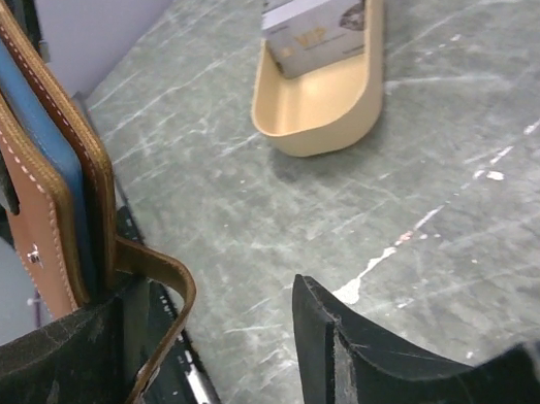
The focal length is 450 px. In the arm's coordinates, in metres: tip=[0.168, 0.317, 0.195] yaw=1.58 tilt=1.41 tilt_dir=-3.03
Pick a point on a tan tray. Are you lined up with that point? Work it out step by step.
Tan tray: pixel (314, 108)
Going straight down, the gripper lands at: (218, 283)
Gap right in the picture: about -0.026 m, after correcting for the viewing angle (in raw pixels, the point is right of the landing spot)
Gap up in the picture: about 0.233 m
Picture right, in the arm's axes = (cos(yaw), sin(yaw)) = (cos(1.58), sin(1.58)) = (-0.009, 1.000)
Picture up, in the arm's axes = (-sin(yaw), cos(yaw)) = (-1.000, -0.009)
Move = gap right * picture right + gap up * picture up = -0.026 * (-0.009, 1.000) + 0.233 * (-1.000, -0.009) = (-0.233, -0.028) m
New position = tip + move = (0.168, 0.317) + (-0.233, -0.028) = (-0.065, 0.289) m
Length of the move = sqrt((-0.233)^2 + (-0.028)^2) = 0.235 m
Lined up (within 0.02 m)? 0.235 >= 0.02, so no
